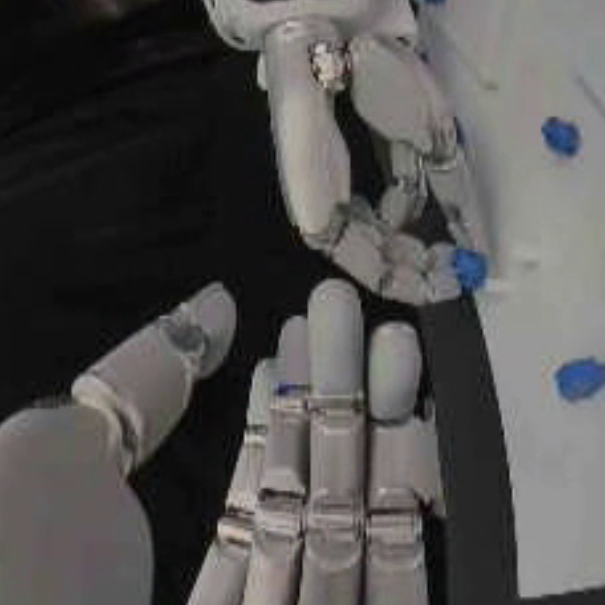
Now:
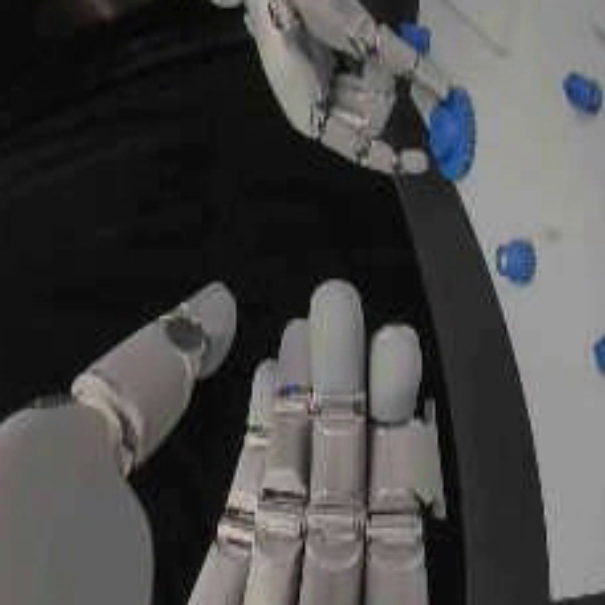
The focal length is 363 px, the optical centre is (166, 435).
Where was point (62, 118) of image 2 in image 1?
[64, 117]
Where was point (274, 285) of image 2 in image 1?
[272, 286]
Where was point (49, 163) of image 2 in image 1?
[50, 162]
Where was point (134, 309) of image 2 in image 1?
[134, 309]
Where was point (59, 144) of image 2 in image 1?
[61, 144]
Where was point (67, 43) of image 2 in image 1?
[69, 43]
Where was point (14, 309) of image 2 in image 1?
[16, 308]
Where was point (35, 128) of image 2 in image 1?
[37, 127]
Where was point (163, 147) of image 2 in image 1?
[164, 149]
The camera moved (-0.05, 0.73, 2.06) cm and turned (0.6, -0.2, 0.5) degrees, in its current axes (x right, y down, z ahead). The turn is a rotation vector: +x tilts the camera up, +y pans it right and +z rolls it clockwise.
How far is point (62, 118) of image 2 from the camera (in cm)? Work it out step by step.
Same point in image 1: (64, 117)
Lens distortion: too large to triangulate
Depth by eye ≈ 123.1 cm
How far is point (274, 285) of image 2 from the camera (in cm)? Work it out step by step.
Same point in image 1: (272, 286)
Lens distortion: too large to triangulate
Depth by eye ≈ 68.4 cm
